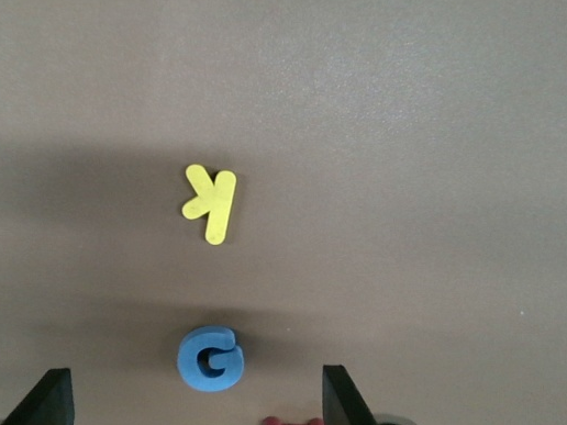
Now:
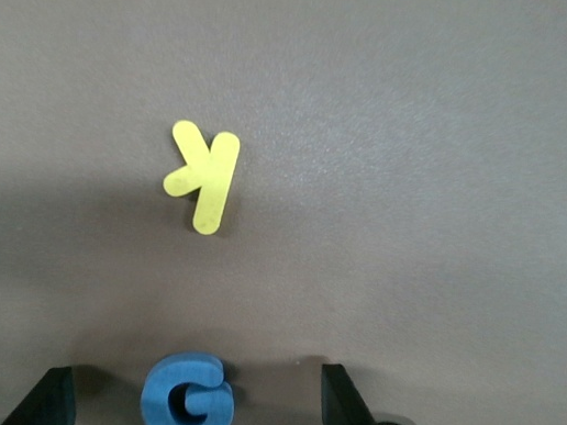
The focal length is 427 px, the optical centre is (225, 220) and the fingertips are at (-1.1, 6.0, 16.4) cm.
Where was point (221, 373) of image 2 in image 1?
[233, 339]
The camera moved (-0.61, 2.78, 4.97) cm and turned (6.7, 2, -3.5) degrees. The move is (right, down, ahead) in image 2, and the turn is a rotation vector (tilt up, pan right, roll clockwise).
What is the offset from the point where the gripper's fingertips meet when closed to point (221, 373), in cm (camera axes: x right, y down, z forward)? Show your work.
Match in image 1: (233, 339)
Lens distortion: small
Without the rotation = (233, 339) rotated by (-6.7, -2, 3.5) degrees = (209, 395)
Disparity in y = 395 - 373 = 22 px
Pixels from centre = 395 - 220 = 175 px
Depth = (focal length * move down - pixels from centre * move ahead) / disparity = (427 * 2.78 - 175 * 4.97) / 22 = (1187.06 - 869.75) / 22 = 317.31 / 22 = 14.4 cm
Right of the camera = (x - centre x) * depth / focal length = (221 - 225) * 14.4 / 427 = -0.1 cm
Down from the camera = (y - centre y) * depth / focal length = (373 - 220) * 14.4 / 427 = 5.2 cm
Offset = (right, down, depth) - fingertips = (-0.1, 5.2, 14.4) - (-1.1, 6.0, 16.4) = (1.0, -0.8, -2.0) cm
Is that point where the fingertips would close? yes
